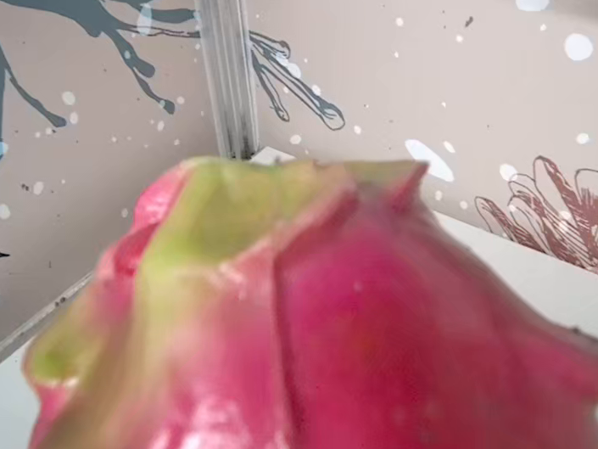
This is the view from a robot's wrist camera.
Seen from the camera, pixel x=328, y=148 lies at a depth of 73 centimetres.
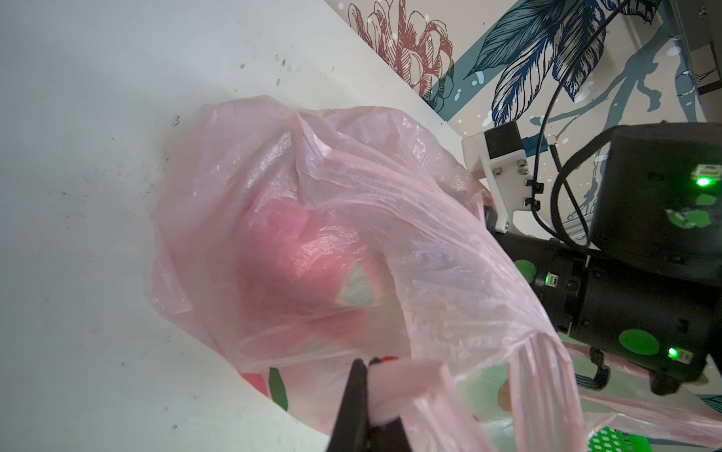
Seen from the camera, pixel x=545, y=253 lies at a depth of 17 centimetres.
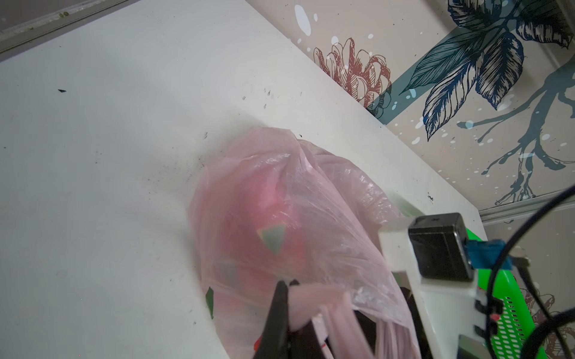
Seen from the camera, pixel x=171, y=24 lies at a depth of 33 centimetres.
